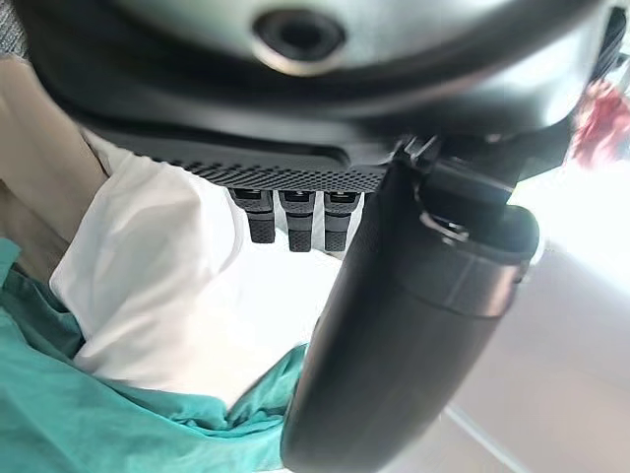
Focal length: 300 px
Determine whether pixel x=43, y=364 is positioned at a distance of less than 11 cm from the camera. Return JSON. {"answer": false}
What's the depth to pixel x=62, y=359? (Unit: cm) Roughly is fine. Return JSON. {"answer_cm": 23}
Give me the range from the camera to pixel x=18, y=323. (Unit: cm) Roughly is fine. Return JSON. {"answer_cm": 24}
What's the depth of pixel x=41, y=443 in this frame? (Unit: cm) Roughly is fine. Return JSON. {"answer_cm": 20}
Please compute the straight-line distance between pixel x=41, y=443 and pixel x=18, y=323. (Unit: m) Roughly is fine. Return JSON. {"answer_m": 0.10}
